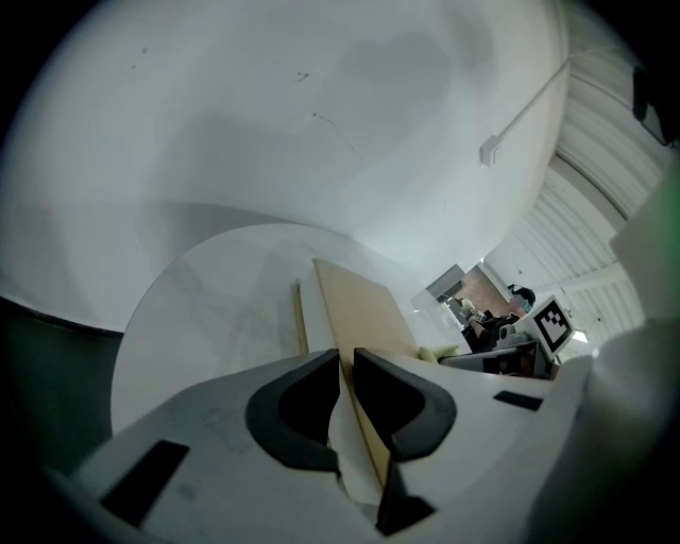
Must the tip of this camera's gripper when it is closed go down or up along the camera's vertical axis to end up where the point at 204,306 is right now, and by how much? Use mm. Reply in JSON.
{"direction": "up", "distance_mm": 24}

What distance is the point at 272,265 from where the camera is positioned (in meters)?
0.193

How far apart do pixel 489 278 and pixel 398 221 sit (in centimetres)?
644.5

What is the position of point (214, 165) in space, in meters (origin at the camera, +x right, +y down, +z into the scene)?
(-0.213, -0.177, 0.196)

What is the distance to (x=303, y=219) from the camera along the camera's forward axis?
359 millimetres

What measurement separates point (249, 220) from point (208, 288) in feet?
0.758

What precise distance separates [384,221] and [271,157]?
35.8 cm

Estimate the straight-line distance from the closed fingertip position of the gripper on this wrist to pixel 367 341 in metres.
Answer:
0.040

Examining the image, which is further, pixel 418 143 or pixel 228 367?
pixel 418 143

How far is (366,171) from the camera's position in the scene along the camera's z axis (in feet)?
1.078

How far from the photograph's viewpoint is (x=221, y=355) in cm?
9.6

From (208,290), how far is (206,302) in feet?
0.039

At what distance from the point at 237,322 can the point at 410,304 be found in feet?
1.513

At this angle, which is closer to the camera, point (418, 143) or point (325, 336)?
point (325, 336)

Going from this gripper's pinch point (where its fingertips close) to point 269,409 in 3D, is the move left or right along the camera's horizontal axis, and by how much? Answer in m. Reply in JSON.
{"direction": "left", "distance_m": 0.034}

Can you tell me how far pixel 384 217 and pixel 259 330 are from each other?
44.9 cm

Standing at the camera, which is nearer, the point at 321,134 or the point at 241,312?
the point at 241,312

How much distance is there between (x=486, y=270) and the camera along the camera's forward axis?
451.5cm

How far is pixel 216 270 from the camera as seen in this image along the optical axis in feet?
0.441

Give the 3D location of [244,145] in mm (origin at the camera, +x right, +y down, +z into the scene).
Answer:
(-158, -206, 198)

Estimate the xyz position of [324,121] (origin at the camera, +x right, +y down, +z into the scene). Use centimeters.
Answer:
(-3.0, -26.1, 21.9)

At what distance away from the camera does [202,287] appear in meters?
0.115

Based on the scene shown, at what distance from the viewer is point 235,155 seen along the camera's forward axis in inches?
7.99

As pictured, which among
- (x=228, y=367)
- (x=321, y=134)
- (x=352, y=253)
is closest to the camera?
(x=228, y=367)

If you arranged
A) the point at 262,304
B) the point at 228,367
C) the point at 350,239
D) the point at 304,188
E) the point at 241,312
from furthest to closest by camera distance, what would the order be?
1. the point at 350,239
2. the point at 304,188
3. the point at 262,304
4. the point at 241,312
5. the point at 228,367

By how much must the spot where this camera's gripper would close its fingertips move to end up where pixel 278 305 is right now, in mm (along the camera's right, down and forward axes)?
(-75, -17, 51)

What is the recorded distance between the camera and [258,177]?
25.0 cm
